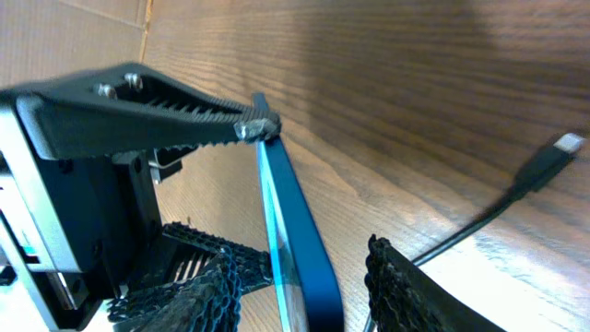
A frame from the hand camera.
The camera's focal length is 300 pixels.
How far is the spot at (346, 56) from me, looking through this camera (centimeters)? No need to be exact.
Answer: 23 centimeters
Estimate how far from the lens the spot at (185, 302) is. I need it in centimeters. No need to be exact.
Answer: 7 centimeters
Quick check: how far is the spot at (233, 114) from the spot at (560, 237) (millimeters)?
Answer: 155 millimeters
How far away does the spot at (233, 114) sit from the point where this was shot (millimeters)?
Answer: 120 millimeters
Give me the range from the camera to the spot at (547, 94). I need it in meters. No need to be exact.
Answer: 0.14 meters
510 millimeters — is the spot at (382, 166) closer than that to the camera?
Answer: Yes
